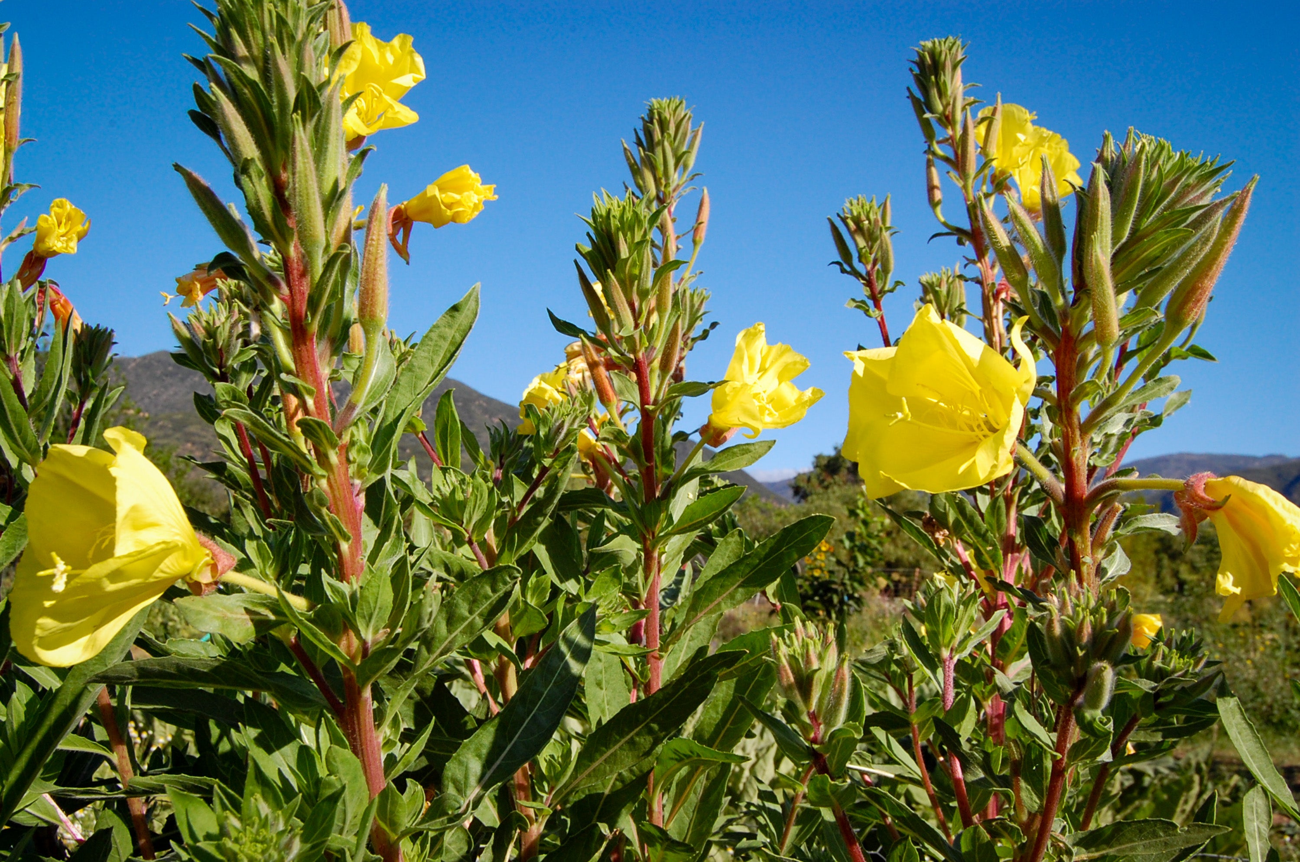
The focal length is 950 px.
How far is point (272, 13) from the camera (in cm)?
26.9
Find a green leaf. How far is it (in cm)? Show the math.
Position in the image: (211, 679)
Edge pixels: (78, 666), (323, 697)
Size in the image = √((323 − 78)² + (697 − 666)²) = 247 px
Real size ≈ 7.1 cm
Depth = focal length × real size / size in the image = 950 × 7.1 / 247 = 27.3 cm
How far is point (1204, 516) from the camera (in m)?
0.312
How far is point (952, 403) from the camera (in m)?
0.336
